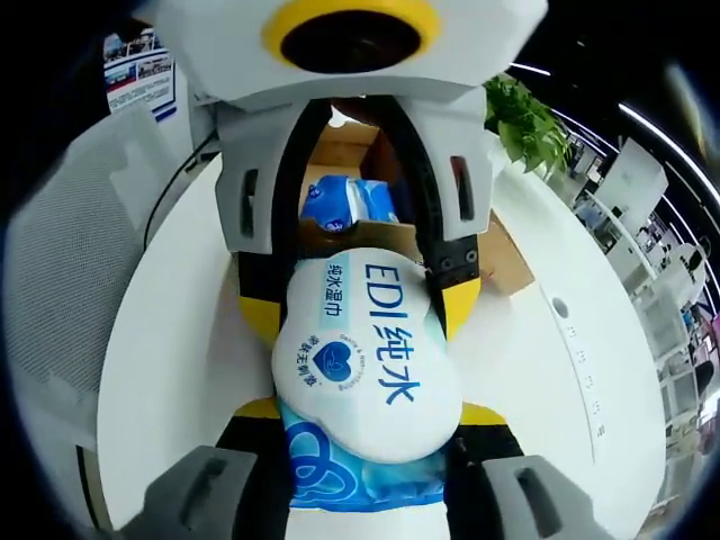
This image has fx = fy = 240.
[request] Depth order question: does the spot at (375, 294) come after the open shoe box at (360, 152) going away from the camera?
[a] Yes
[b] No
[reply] b
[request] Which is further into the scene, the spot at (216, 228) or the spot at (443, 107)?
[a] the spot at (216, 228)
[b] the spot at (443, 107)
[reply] a
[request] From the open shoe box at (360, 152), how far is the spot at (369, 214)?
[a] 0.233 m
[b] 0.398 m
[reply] a
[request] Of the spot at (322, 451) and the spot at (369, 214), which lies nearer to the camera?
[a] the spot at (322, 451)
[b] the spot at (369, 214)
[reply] a
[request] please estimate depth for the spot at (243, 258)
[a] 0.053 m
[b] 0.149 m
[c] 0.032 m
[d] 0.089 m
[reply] d
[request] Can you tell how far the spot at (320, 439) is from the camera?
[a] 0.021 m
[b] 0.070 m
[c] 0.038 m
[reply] b
